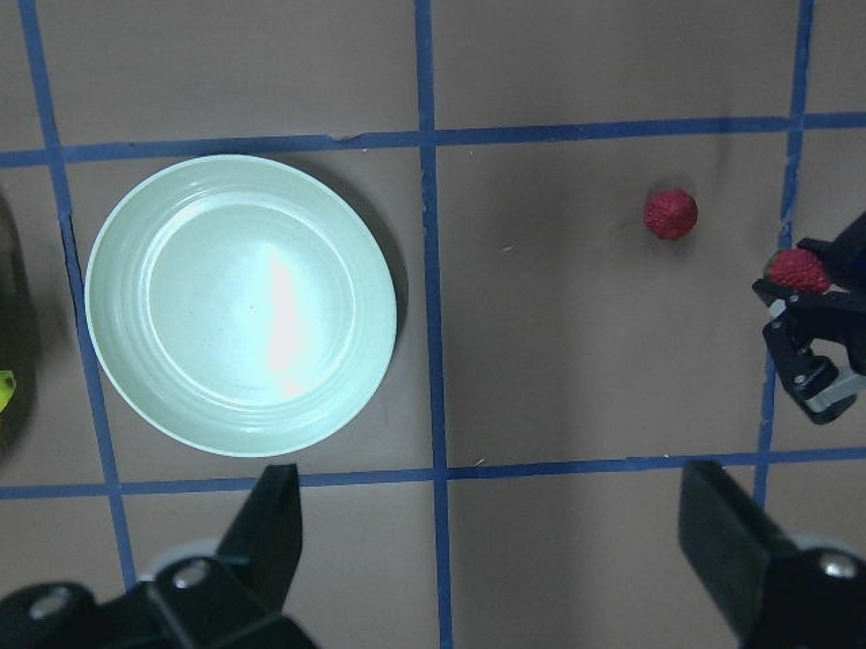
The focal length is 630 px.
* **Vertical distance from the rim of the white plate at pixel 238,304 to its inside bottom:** 1.8cm
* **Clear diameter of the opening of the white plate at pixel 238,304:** 19.0cm
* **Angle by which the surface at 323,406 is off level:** 22 degrees
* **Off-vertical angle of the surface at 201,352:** 87 degrees
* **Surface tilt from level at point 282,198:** 20 degrees
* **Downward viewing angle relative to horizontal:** 75 degrees
